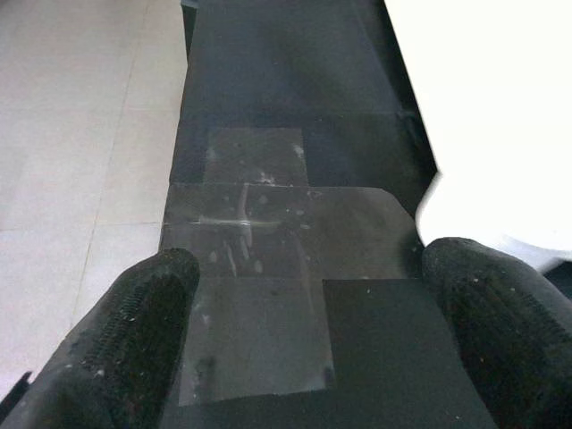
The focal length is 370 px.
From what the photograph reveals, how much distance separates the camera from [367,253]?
0.720 ft

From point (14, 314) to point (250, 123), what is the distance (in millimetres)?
994

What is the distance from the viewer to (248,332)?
0.18 meters

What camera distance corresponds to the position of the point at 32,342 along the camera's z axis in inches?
34.91

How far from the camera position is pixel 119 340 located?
0.06 meters

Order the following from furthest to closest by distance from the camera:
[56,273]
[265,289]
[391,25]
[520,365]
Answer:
[56,273], [391,25], [265,289], [520,365]

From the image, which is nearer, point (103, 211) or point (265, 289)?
point (265, 289)

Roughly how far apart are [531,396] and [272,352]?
0.438 feet

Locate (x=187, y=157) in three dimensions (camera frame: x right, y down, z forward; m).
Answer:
(-0.069, -0.039, 0.253)

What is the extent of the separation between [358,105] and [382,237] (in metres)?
0.12

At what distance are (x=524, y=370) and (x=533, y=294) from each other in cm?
1.4

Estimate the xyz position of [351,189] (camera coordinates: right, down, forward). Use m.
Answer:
(0.044, -0.017, 0.248)

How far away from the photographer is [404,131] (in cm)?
27.9

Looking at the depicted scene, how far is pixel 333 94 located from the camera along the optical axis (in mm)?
298

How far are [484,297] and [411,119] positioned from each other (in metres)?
0.24

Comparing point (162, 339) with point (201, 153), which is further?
point (201, 153)

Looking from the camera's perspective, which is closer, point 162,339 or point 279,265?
point 162,339

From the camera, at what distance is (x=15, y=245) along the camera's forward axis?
3.486 ft

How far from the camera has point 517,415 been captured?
64 millimetres

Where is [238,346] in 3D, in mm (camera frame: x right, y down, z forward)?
(-24, 66, 181)

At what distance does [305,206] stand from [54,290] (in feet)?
3.32

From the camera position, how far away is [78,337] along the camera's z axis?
62 millimetres

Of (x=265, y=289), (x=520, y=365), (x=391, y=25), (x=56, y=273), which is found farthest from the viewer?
(x=56, y=273)
